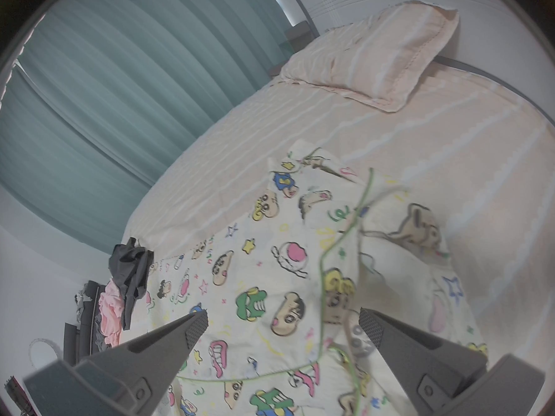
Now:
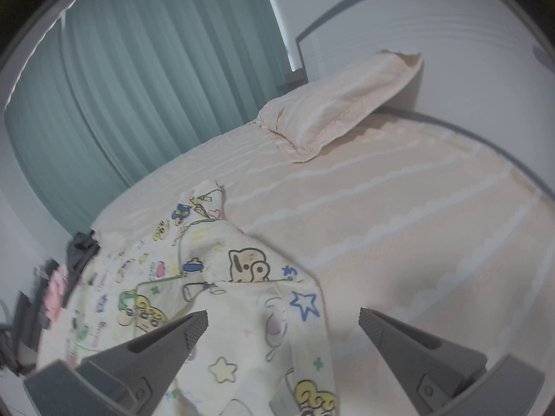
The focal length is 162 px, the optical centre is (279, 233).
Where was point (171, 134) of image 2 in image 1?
[180, 121]
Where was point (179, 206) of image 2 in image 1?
[275, 174]
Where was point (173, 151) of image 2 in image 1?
[187, 139]
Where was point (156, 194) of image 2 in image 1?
[202, 178]
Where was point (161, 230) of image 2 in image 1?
[265, 206]
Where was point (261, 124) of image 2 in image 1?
[297, 80]
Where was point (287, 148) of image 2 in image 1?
[361, 99]
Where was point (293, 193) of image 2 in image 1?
[416, 144]
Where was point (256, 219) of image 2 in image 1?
[400, 172]
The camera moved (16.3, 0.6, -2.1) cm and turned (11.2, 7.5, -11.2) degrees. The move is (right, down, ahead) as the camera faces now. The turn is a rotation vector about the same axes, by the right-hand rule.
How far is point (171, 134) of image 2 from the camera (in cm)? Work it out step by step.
Match in image 1: (180, 121)
Lens distortion: too large to triangulate
Depth by eye ≈ 106.2 cm
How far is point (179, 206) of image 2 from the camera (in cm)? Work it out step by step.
Match in image 1: (275, 174)
Lens distortion: too large to triangulate
Depth by eye ≈ 27.2 cm
